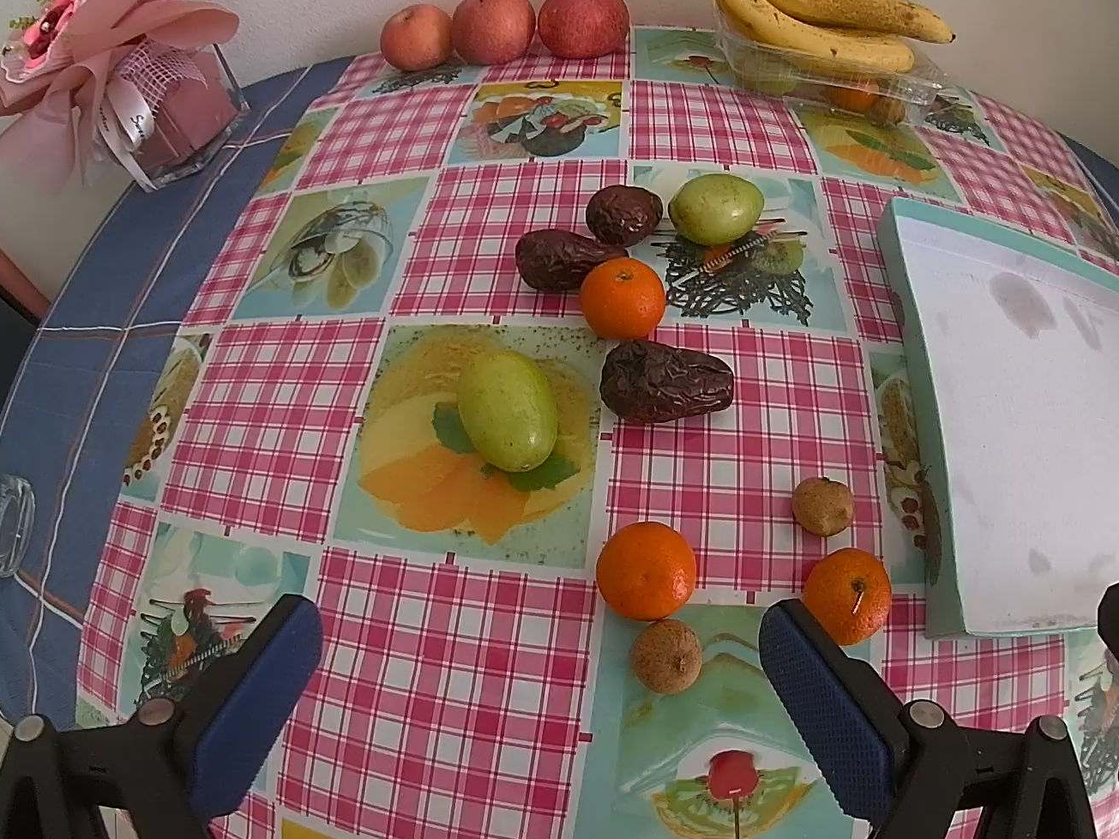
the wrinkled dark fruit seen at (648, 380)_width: 1 inch
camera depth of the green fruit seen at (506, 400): 7 inches
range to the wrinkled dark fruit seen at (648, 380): 7 inches
